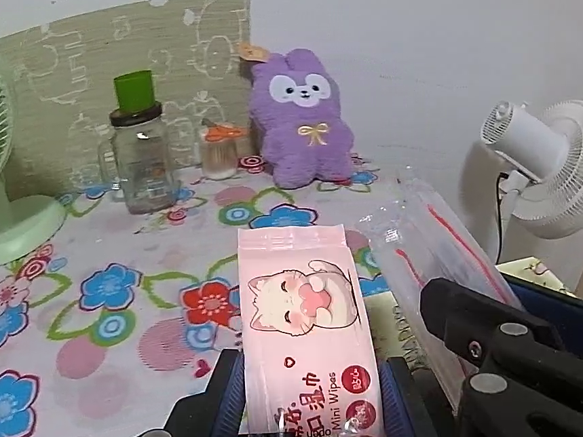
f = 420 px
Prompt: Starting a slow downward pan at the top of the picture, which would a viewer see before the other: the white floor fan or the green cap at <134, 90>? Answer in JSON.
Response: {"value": "the green cap"}

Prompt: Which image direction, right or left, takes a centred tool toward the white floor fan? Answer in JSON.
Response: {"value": "right"}

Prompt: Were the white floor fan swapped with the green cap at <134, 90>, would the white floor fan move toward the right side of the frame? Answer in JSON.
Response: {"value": "no"}

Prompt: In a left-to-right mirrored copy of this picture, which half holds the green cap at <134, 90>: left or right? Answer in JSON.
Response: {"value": "right"}

